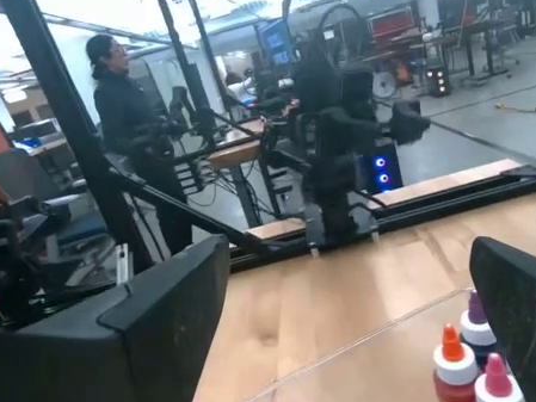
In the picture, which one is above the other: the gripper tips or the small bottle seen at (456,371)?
The gripper tips appear above the small bottle seen at (456,371) in the picture.
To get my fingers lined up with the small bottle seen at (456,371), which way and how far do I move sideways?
Something like 8.6 centimetres to the right.
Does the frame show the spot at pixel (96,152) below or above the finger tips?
In the frame, the spot at pixel (96,152) is above the finger tips.
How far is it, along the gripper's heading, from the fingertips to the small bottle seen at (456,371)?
Around 10.5 centimetres to go.
